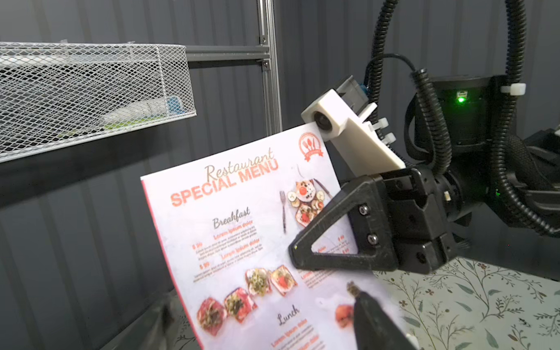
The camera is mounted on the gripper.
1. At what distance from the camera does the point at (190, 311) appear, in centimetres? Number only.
17.1
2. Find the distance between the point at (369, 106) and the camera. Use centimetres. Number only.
23.5
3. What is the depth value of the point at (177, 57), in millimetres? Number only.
403
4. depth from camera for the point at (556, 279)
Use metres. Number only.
0.626
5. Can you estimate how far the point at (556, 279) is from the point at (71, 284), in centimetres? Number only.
92.4
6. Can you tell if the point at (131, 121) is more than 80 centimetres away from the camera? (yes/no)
No.
